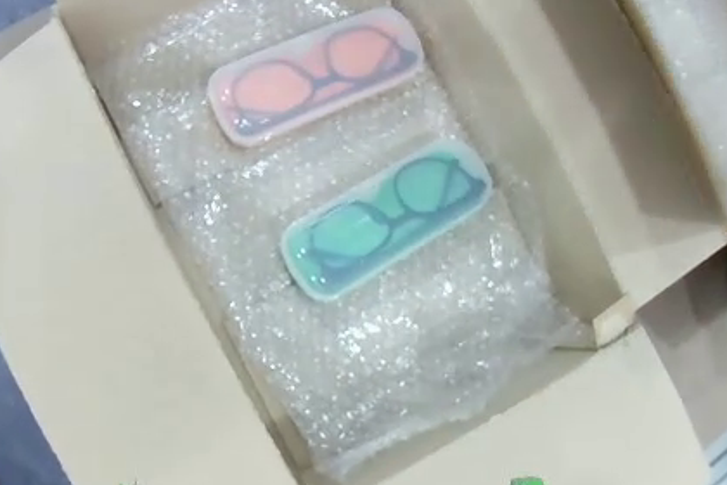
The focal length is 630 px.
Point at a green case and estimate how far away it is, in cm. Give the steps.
Location: (388, 220)
Opposite edges: (290, 274), (484, 167)
Size in pixels = √((484 - 290)² + (274 - 167)²) = 222 px
True size ≈ 16.0 cm
Depth = focal length · true size / size in pixels = 630 · 16.0 / 222 = 45.4 cm
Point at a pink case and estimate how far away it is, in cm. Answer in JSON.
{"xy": [314, 73], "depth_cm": 43.4}
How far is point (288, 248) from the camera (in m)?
0.431
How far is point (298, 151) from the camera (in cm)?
44.4
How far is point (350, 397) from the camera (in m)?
0.426
